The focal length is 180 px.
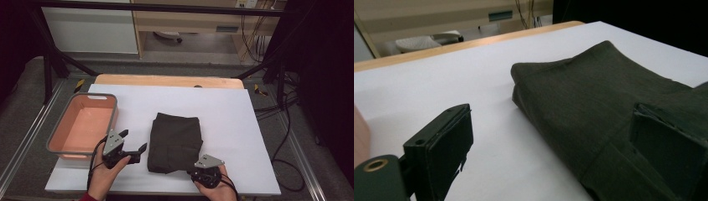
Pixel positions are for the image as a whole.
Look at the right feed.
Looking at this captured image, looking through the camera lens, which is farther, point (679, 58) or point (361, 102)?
point (679, 58)

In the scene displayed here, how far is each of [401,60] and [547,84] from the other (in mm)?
362

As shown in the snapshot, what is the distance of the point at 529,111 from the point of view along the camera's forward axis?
216mm

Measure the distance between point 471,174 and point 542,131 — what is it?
0.08 meters

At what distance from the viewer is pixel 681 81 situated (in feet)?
1.07

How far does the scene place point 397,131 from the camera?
0.723ft

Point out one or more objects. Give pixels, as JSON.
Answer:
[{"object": "cloth", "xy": [596, 96]}]

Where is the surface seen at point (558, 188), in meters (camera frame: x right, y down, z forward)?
(0.026, 0.084, 0.173)

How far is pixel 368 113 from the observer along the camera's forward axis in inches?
9.57

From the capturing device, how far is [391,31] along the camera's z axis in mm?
1136

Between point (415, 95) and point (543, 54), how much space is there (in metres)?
0.25

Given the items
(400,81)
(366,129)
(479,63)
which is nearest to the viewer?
(366,129)

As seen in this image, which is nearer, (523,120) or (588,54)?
(523,120)

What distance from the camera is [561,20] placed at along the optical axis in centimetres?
144.0

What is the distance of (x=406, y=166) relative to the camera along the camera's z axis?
0.06m

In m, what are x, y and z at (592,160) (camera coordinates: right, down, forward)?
(0.055, 0.054, 0.164)

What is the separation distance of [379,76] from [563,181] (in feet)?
1.14

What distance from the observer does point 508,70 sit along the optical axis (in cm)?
33.9
